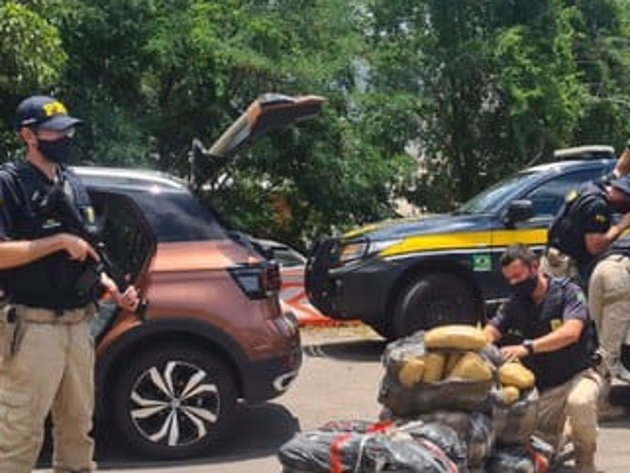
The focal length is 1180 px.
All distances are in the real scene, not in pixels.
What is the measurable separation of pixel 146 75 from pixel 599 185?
7.42 m

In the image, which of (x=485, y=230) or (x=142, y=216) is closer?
(x=142, y=216)

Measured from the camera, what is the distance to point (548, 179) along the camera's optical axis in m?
10.6

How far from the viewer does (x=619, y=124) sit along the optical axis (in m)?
20.3

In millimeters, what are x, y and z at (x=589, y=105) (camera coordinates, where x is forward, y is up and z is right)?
(19895, 2267, 4690)

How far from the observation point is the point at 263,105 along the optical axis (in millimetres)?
6513

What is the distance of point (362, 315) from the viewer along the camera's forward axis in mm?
9948

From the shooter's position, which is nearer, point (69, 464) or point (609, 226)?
point (69, 464)

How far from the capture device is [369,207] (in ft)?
51.5

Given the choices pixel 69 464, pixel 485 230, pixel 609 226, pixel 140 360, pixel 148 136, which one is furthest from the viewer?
pixel 148 136

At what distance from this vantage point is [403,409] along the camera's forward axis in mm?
5609

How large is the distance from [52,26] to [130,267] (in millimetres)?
4250

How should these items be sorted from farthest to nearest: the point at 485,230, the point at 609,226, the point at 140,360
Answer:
1. the point at 485,230
2. the point at 609,226
3. the point at 140,360

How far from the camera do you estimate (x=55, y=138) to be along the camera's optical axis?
513cm

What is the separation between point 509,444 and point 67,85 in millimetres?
9049

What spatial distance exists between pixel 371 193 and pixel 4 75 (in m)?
6.25

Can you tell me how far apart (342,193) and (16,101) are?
4.53 metres

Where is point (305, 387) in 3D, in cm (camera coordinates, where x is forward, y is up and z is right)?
(920, -117, -7)

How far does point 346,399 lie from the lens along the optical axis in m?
8.70

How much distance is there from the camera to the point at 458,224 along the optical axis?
397 inches

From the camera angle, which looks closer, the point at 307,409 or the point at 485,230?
the point at 307,409

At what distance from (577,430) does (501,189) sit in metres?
5.10

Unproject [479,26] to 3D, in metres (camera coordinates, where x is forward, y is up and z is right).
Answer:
(18.13, 3.23, 2.53)
